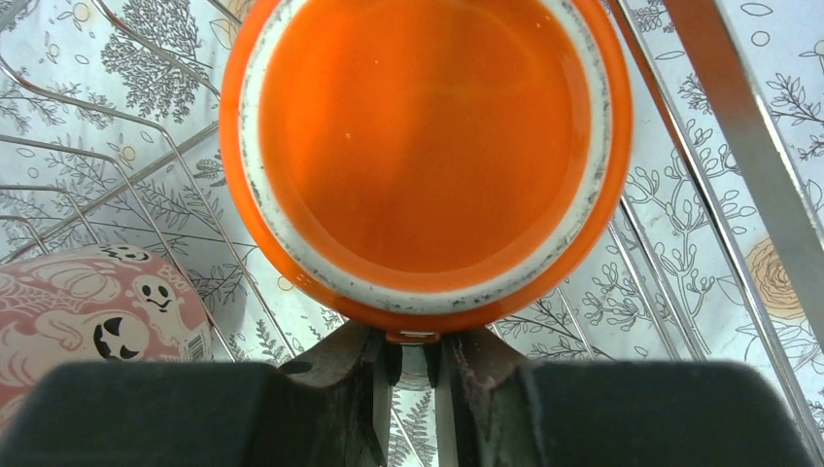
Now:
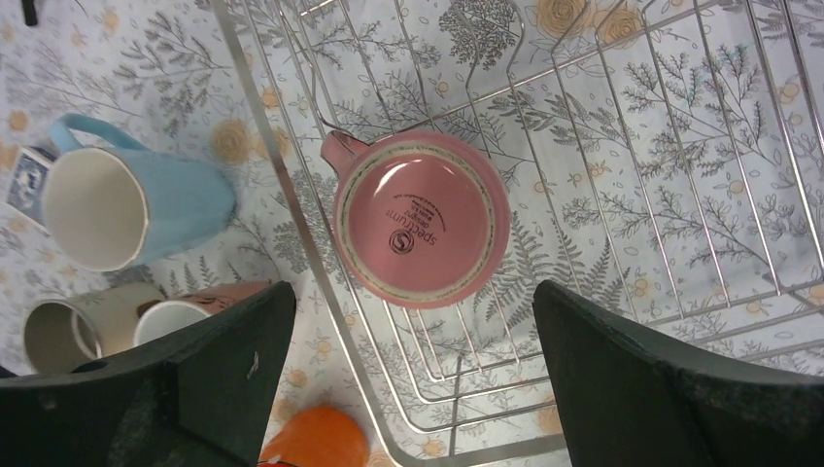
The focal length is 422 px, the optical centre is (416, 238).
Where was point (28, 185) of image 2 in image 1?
out of view
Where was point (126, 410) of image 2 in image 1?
on the gripper
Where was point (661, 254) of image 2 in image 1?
hidden
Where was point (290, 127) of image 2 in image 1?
out of view
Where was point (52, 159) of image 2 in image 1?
out of view
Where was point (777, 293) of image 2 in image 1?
hidden
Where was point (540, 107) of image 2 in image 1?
hidden
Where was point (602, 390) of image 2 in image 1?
on the gripper
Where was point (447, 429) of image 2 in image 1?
out of view
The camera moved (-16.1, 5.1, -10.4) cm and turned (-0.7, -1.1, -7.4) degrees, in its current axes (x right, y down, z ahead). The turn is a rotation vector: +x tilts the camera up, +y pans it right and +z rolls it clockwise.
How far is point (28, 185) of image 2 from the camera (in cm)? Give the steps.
In image 1: out of view, so can't triangulate
Estimated depth ≈ 39.5 cm
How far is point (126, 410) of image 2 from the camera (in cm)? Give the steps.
In image 1: it moves with the camera, so can't triangulate
Estimated depth ≈ 6.3 cm
